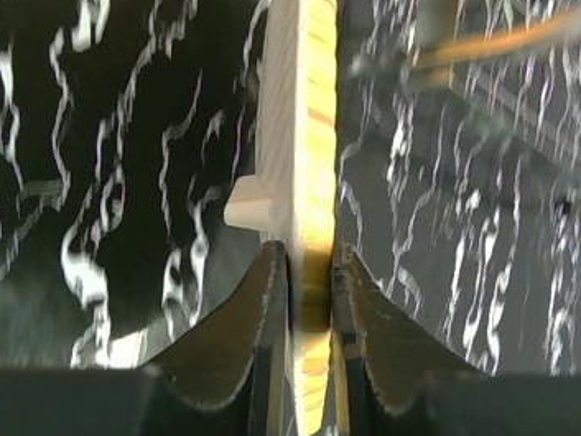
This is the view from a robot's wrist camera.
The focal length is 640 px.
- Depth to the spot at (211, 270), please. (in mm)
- Approximately 344mm.
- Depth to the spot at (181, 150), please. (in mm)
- Approximately 326mm.
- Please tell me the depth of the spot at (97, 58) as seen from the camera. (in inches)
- Approximately 11.5in.
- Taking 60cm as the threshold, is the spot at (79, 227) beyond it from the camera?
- No.
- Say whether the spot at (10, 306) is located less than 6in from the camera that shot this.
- No.
